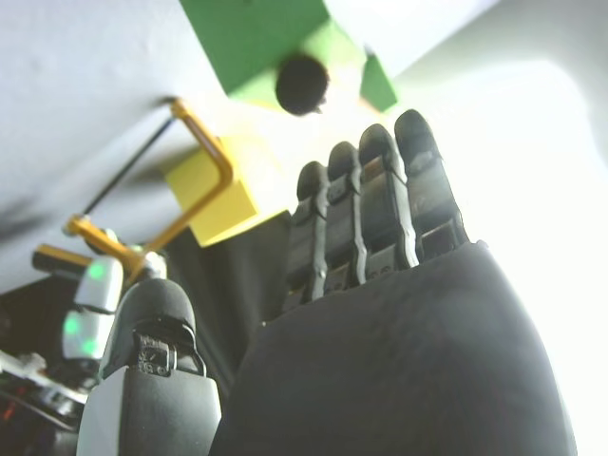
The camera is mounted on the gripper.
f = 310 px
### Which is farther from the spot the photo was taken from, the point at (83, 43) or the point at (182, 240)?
My answer is the point at (182, 240).

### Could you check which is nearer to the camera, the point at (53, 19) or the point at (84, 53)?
It looks like the point at (53, 19) is nearer.

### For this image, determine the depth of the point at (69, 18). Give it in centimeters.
13.2 cm, roughly.

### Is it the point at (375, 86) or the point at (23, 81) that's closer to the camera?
That's the point at (23, 81).

